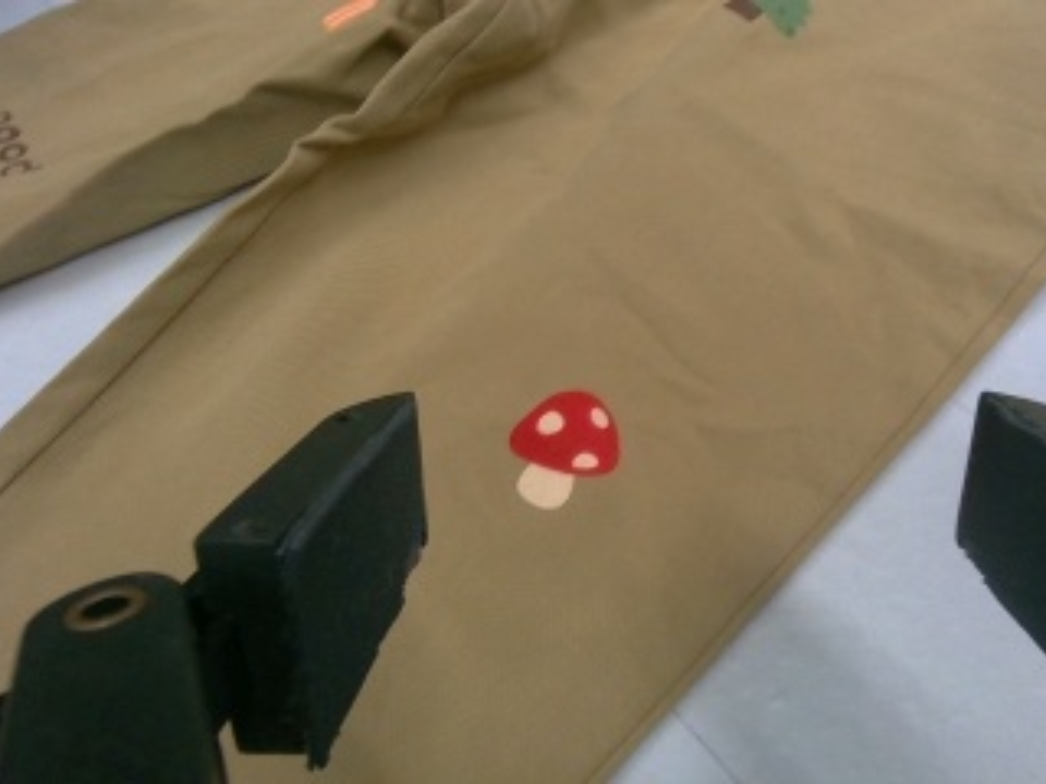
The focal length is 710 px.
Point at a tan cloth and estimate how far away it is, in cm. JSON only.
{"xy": [727, 223], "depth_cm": 19.3}
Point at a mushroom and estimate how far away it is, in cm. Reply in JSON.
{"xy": [567, 432], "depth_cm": 16.2}
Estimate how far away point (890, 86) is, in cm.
21.8
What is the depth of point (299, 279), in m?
0.186
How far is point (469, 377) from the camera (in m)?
0.170
